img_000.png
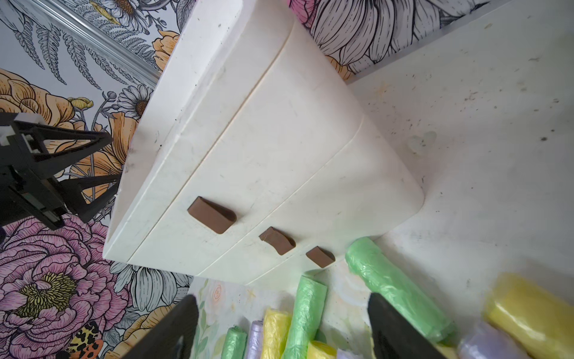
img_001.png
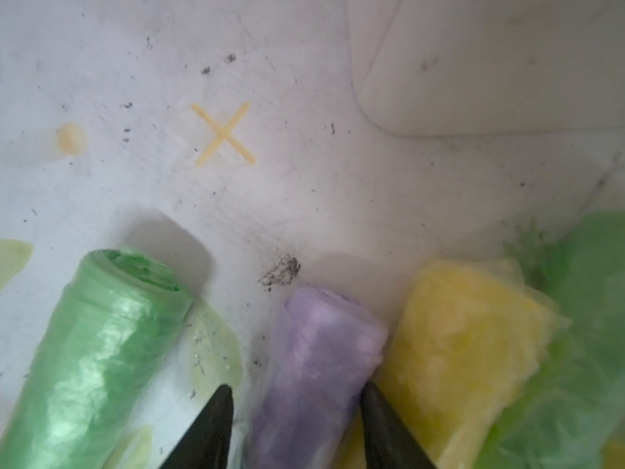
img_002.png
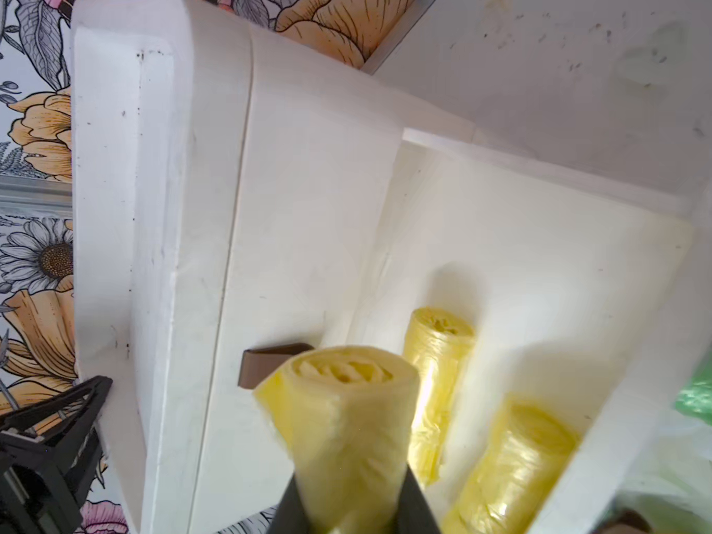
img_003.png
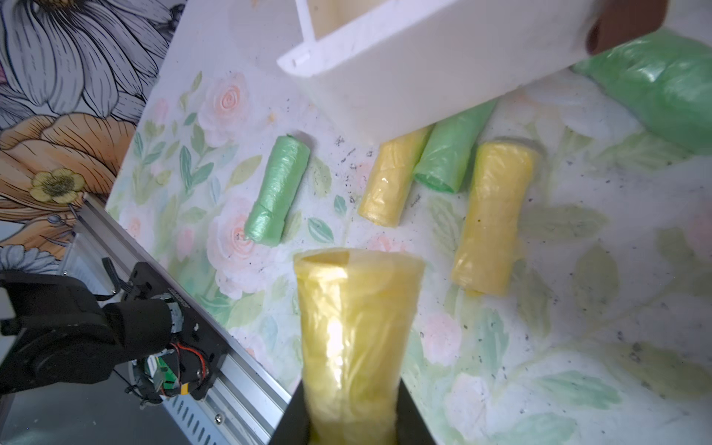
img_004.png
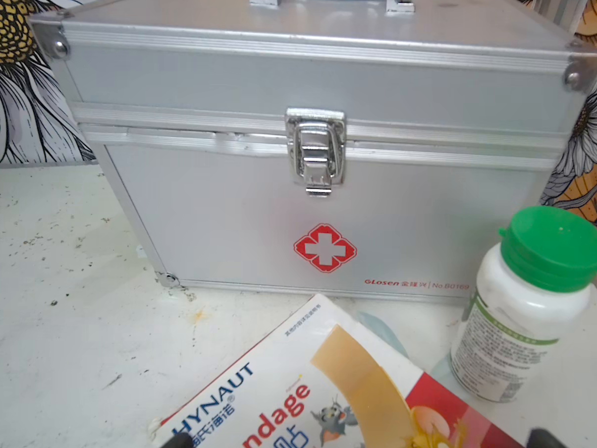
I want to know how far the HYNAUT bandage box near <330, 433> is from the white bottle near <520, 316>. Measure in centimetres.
Best guess: 9.8 cm.

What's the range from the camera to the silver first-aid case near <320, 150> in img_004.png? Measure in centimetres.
Close to 17.3 cm.

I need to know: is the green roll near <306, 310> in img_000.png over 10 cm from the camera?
yes

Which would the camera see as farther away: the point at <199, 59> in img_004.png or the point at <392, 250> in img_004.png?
The point at <392, 250> in img_004.png lies farther out.

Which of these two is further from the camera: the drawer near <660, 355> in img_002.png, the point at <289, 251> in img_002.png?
The farther one is the point at <289, 251> in img_002.png.

